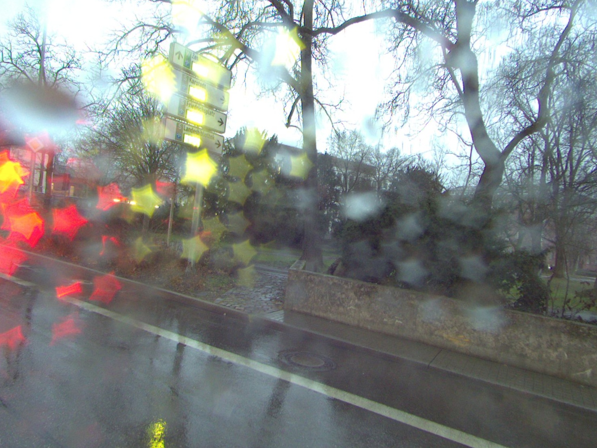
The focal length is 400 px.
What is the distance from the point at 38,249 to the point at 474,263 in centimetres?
1241

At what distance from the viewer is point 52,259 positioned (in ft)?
36.0

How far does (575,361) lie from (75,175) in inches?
615

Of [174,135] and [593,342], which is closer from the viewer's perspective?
[593,342]

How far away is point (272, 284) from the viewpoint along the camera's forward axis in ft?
36.0

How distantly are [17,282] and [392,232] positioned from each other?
7.38 m

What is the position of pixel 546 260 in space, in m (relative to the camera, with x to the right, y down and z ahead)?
(4.72, 0.68, 7.54)

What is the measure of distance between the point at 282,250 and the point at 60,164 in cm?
1892

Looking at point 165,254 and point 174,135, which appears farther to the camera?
point 165,254

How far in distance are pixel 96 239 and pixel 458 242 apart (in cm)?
1020

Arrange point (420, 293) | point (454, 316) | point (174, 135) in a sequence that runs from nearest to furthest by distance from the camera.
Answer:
1. point (454, 316)
2. point (420, 293)
3. point (174, 135)

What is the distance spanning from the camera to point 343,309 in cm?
720

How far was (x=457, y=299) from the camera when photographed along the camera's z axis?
23.7 ft

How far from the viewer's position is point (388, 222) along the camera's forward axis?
26.6ft

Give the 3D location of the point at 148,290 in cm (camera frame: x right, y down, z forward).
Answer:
(-326, 139, 861)

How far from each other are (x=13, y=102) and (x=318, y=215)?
1214 cm

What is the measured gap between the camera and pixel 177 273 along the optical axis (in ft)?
34.7

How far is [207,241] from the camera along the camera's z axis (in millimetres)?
12953

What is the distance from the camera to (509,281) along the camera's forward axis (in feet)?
24.0

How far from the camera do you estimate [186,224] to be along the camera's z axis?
3098cm

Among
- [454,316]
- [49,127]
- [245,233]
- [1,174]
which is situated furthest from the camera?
[245,233]

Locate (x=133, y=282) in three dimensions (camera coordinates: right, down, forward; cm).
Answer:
(-374, 127, 898)
